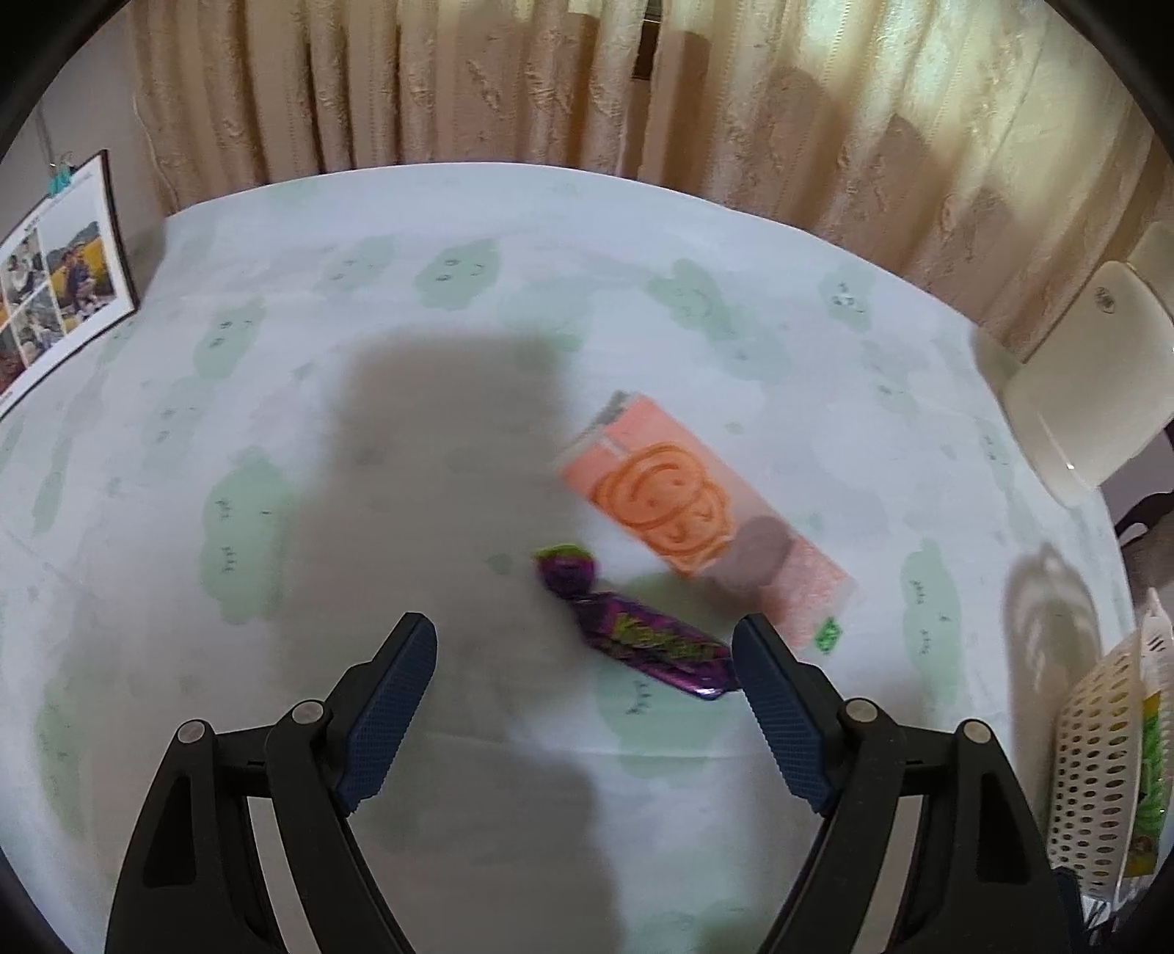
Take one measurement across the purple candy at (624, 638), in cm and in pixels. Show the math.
Actual span ≈ 1.8 cm
Opposite edges: (612, 657), (647, 606)
Span in pixels = √((647 - 612)² + (657 - 606)²) = 62 px
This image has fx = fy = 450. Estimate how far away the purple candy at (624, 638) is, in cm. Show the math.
Distance = focal length × actual span / span in pixels = 450 × 1.8 / 62 = 13.1 cm
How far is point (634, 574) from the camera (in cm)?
14.1
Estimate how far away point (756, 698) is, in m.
0.09
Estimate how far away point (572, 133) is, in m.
0.51
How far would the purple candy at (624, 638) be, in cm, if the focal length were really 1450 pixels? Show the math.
Distance = focal length × actual span / span in pixels = 1450 × 1.8 / 62 = 42.1 cm
